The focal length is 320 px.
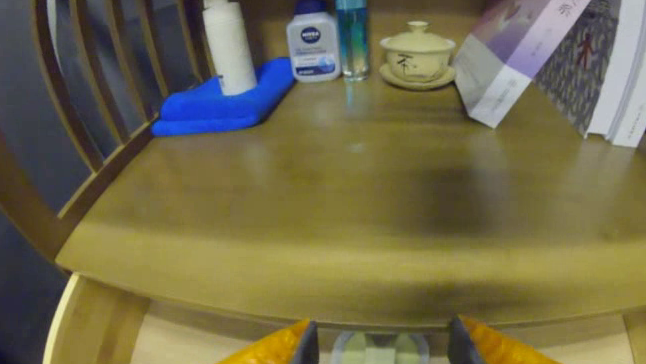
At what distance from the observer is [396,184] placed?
211mm

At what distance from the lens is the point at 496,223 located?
0.170 m

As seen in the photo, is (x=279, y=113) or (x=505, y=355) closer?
(x=505, y=355)

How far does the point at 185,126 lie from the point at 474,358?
33.5cm

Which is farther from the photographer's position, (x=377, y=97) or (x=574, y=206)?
(x=377, y=97)

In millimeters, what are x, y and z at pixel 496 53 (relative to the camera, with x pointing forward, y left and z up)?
(235, -148, 136)

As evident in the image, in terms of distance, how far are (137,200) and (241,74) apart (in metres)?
0.200

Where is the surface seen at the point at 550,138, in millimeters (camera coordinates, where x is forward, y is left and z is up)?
(232, -199, 48)

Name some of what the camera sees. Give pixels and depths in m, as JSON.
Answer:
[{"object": "bench", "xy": [385, 214], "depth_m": 0.191}, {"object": "slim blue tube", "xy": [354, 30], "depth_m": 0.327}, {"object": "small blue-capped bottle", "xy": [314, 39], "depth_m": 0.338}, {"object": "white pump bottle", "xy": [226, 33], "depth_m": 0.311}, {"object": "folded blue cloth", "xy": [219, 104], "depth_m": 0.310}, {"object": "saucer", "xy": [415, 85], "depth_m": 0.321}]

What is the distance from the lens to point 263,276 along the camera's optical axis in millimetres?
167

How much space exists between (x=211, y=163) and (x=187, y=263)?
4.49 inches

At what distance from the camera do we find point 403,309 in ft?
0.455

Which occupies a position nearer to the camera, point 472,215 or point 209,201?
point 472,215

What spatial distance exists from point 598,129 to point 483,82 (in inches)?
5.05

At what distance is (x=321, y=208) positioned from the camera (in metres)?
0.204

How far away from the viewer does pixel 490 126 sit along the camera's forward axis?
25.5 centimetres

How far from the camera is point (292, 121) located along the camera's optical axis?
1.002 ft

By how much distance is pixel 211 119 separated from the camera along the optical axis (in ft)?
1.026
